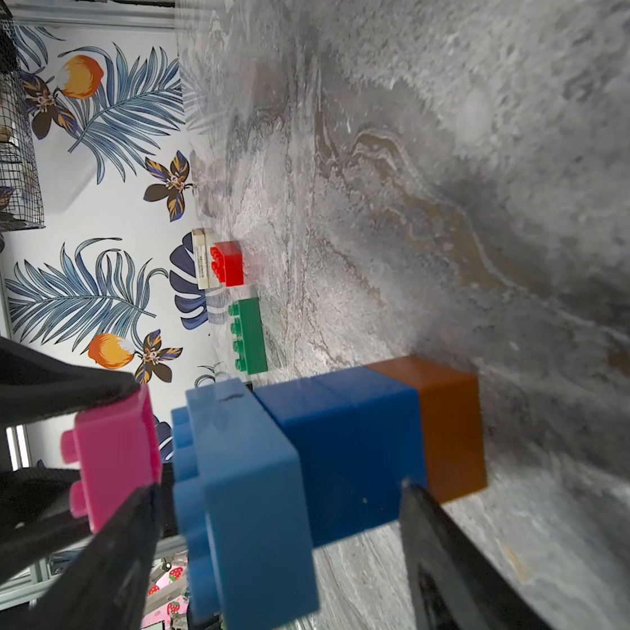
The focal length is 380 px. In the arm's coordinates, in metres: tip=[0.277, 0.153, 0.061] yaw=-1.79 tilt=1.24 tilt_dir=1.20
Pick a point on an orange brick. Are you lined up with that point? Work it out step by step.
Orange brick: at (450, 426)
Where the gripper would land if lowered vertically: (468, 455)
Gap right in the picture ≈ 0.003 m
Gap up in the picture ≈ 0.014 m
Picture right, in the arm's axes = (cos(yaw), sin(yaw)) = (cos(-1.79), sin(-1.79)) = (-0.217, -0.976)
Picture up, in the arm's axes = (-sin(yaw), cos(yaw)) = (0.976, -0.217)
Move = gap right × picture right + gap up × picture up = 0.003 × (-0.217, -0.976) + 0.014 × (0.976, -0.217) = (0.013, -0.006) m
New position = tip + move = (0.277, 0.153) + (0.013, -0.006) = (0.290, 0.147) m
Distance to move = √(0.013² + (-0.006)²) = 0.014 m
Lined up (within 0.02 m)? 0.014 < 0.02, so yes
